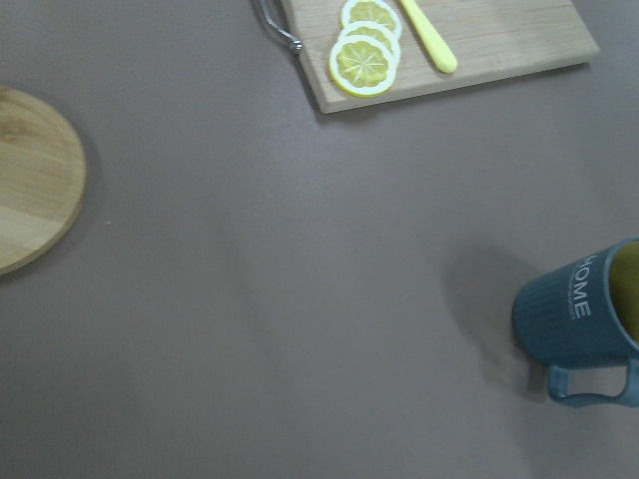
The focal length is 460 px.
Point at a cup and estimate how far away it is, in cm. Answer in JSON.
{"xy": [566, 323], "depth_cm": 31.7}
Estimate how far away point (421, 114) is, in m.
0.422
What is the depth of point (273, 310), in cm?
32.9
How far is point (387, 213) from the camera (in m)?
0.379
